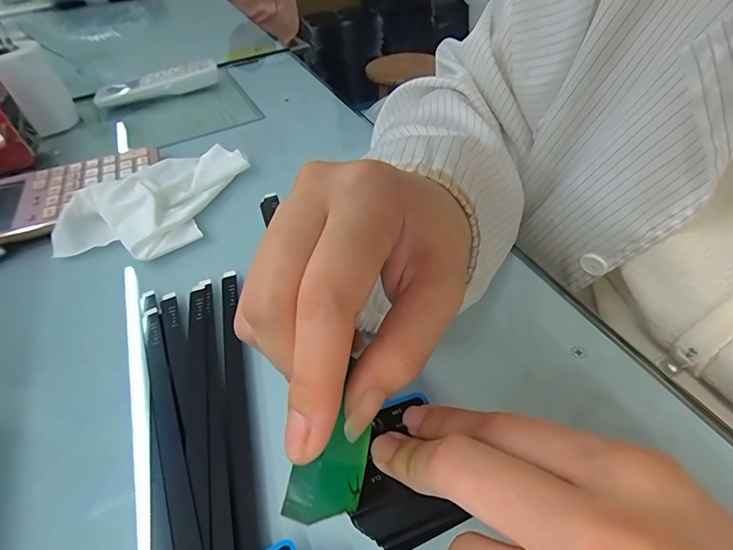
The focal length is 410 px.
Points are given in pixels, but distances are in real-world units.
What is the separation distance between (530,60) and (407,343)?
225 mm

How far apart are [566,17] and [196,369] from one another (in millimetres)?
292

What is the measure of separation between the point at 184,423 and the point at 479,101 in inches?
11.12

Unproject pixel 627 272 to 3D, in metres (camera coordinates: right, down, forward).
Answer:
(0.161, -0.002, 0.254)

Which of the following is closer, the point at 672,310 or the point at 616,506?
the point at 616,506

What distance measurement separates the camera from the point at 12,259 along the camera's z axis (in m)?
0.333

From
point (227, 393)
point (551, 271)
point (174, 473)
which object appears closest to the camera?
point (174, 473)

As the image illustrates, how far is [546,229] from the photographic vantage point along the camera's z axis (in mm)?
297

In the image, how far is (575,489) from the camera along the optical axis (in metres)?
0.097

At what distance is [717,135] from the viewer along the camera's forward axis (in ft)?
0.590

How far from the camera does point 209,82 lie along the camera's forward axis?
1.825 feet

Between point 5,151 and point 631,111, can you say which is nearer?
point 631,111

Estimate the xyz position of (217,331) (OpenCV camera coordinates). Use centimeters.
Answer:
(-9.2, 3.5, 25.4)

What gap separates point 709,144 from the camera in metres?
0.182

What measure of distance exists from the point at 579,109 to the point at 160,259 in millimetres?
308

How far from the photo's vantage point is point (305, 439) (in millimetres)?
117

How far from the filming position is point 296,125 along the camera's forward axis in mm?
689

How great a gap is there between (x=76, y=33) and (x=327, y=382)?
5.493 feet

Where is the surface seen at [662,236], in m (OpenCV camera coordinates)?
(0.165, -0.021, 0.229)

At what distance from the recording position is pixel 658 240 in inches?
9.12

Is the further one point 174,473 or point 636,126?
point 636,126

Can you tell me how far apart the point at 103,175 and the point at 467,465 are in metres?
0.415

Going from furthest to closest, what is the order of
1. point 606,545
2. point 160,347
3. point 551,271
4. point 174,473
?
point 551,271
point 160,347
point 174,473
point 606,545
